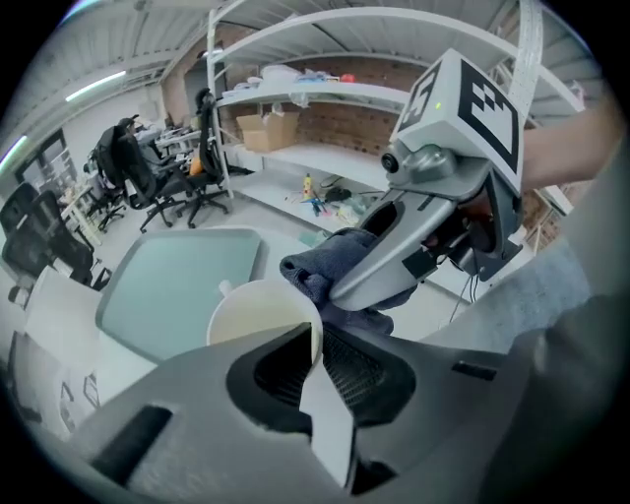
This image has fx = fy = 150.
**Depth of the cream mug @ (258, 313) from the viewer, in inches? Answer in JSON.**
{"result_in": 4.8}

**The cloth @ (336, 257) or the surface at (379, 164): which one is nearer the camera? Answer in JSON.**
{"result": "cloth @ (336, 257)"}

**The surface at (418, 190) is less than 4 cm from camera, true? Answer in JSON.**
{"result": false}

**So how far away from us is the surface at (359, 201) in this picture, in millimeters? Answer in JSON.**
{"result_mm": 1221}

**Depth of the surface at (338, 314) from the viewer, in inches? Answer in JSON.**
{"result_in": 4.6}

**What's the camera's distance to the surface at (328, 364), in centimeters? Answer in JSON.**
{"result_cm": 9.7}

